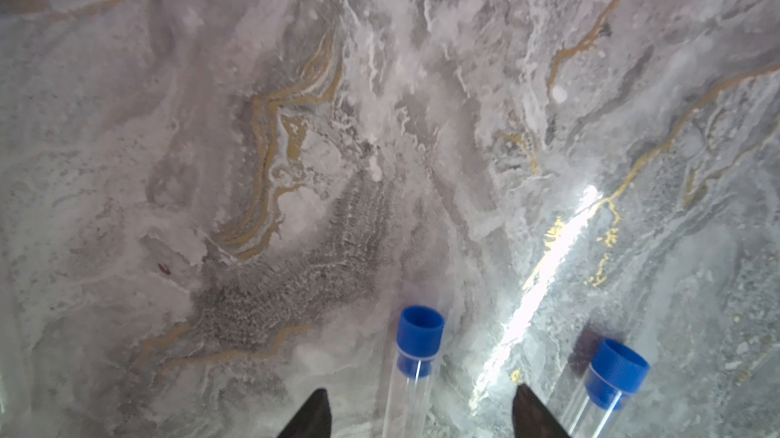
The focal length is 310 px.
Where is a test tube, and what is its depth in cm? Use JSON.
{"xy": [421, 325], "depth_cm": 10.7}
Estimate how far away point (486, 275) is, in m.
0.113
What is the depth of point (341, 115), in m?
0.102
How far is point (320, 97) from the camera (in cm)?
10.1
